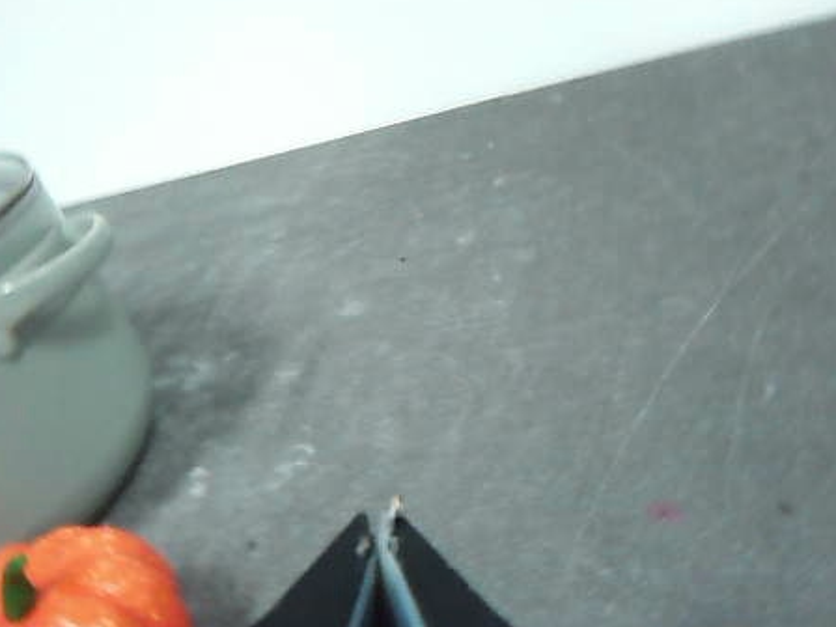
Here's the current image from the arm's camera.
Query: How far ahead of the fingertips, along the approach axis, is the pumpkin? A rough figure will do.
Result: About 4 inches
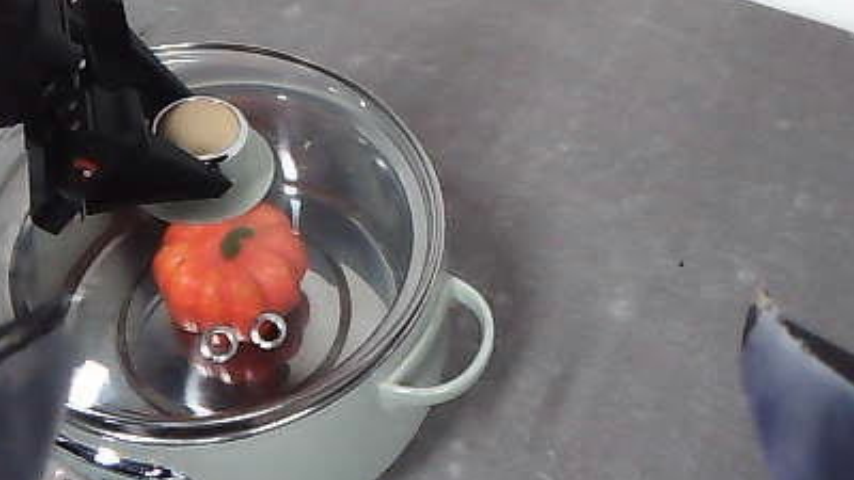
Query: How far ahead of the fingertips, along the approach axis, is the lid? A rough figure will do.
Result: About 16 inches
